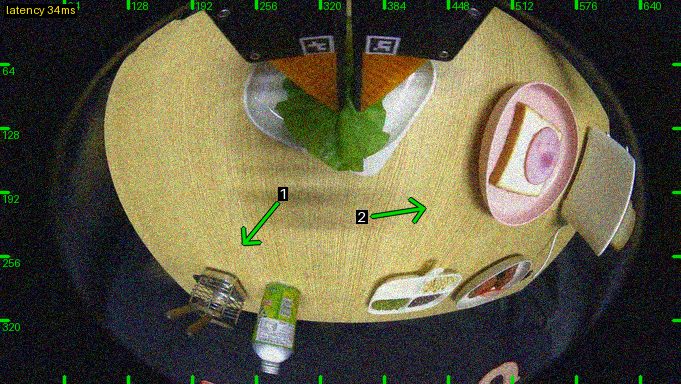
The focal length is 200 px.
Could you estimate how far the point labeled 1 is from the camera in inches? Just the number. 9.9
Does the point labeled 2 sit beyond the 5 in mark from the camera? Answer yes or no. Yes
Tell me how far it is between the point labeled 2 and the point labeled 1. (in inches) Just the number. 9.4
